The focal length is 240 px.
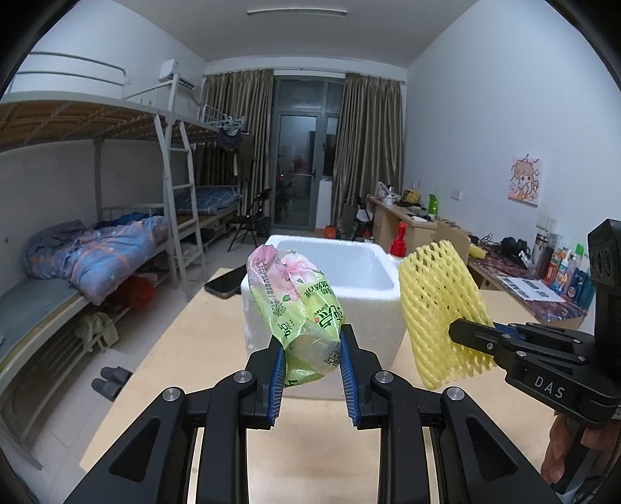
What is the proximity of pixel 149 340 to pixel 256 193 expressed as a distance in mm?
2889

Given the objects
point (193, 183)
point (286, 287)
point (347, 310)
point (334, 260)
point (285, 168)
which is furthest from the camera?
point (285, 168)

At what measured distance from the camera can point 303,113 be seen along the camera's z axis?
128.47 inches

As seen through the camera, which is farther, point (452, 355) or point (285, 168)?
point (285, 168)

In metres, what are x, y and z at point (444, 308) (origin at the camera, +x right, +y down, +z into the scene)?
(0.101, 0.029, 0.162)

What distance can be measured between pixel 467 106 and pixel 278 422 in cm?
258.1

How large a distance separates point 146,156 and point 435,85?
143.70 inches

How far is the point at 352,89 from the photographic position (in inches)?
115.39

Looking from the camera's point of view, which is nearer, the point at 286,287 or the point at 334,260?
the point at 286,287

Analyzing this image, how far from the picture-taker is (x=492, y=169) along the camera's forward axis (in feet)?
4.334

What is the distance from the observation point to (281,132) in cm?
338.9

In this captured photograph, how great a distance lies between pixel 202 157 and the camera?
334.4 centimetres

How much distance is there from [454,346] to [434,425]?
112mm

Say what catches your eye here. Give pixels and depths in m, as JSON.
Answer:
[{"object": "green tissue pack", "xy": [299, 310], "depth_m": 0.117}, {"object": "wooden table", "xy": [217, 330], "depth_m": 0.394}, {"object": "black phone", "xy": [227, 285], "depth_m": 0.523}, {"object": "open white foam box", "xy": [365, 326], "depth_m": 0.231}]

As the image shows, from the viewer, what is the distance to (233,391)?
0.071 metres

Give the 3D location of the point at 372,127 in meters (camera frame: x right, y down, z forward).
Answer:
(0.942, -2.211, 3.154)

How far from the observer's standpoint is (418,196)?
2.713m

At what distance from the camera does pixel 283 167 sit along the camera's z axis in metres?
3.624
